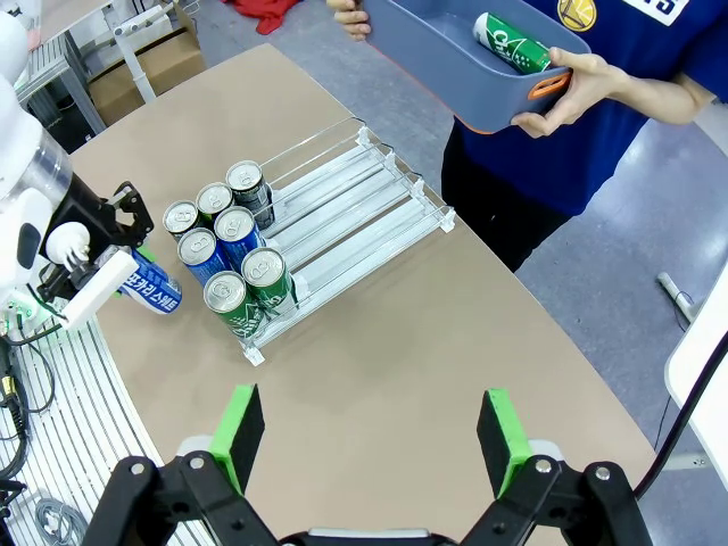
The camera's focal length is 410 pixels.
Please estimate how far the surface at x=559, y=290 lies from the surface at x=35, y=89. Tell me briefly. My estimate is 238.2 centimeters.
how much farther is the surface at x=35, y=89 compared to the surface at x=193, y=349
Tell me briefly. Roughly 61.2 centimeters farther from the camera.
Which has more distance from the camera: the surface at x=460, y=42 or the surface at x=559, y=290? Tell me briefly. That's the surface at x=559, y=290.
Is the surface at x=317, y=390 or the surface at x=543, y=299 the nearer one? Tell me briefly. Should be the surface at x=317, y=390.
Please report the distance between the lens and the surface at x=162, y=64. Tell me briefly. Roughly 166.0 centimeters from the viewpoint.
